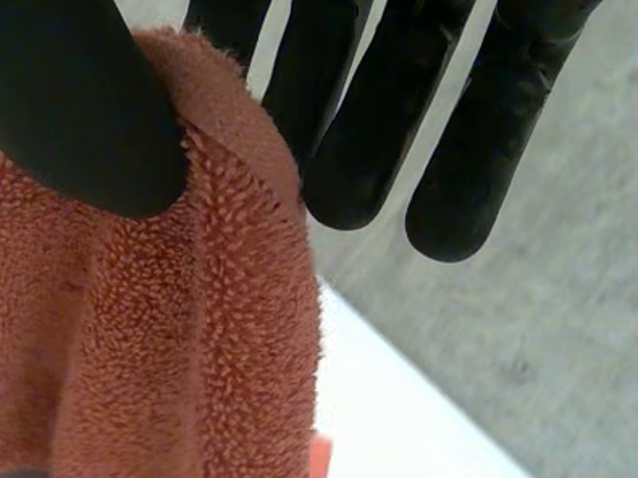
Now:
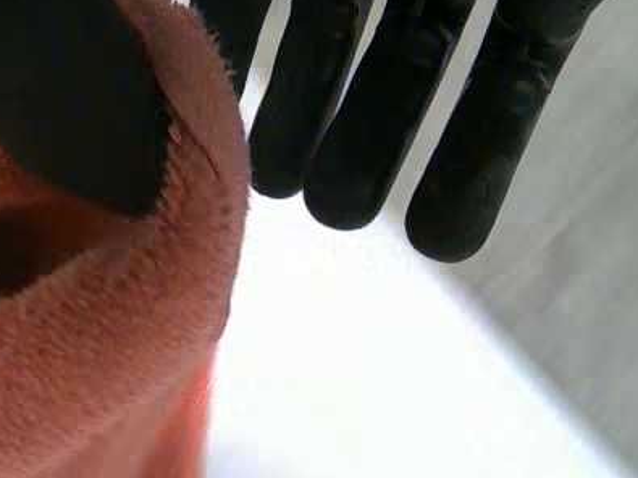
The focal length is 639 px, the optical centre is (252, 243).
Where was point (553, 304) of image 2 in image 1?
[403, 268]
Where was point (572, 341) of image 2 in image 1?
[423, 301]
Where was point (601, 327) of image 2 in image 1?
[447, 285]
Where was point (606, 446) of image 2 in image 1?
[460, 394]
